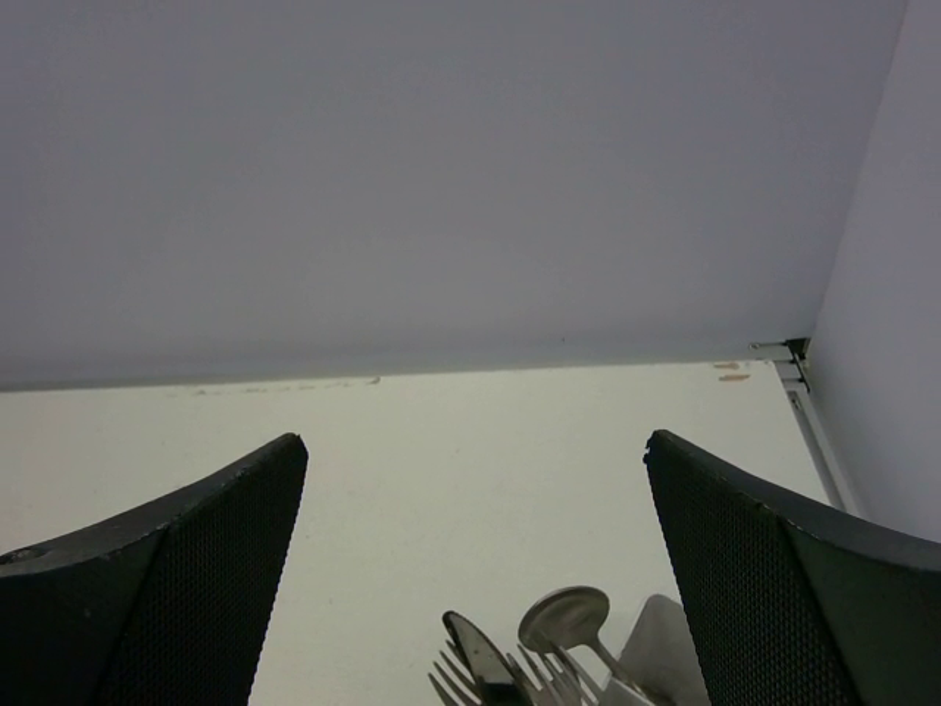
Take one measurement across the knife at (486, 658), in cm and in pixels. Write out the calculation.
True size: about 1.7 cm
Edge pixels: (468, 670), (499, 651)
Apparent size = sqrt((499 - 468)^2 + (670 - 651)^2) = 36 px
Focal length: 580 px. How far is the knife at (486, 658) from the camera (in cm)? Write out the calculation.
Depth = focal length * true size / apparent size = 580 * 1.7 / 36 = 27.4 cm
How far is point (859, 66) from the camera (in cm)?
46.0
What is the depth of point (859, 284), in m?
0.53
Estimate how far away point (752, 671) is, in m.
0.09
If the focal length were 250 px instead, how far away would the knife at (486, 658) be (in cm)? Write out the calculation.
Depth = focal length * true size / apparent size = 250 * 1.7 / 36 = 11.8 cm
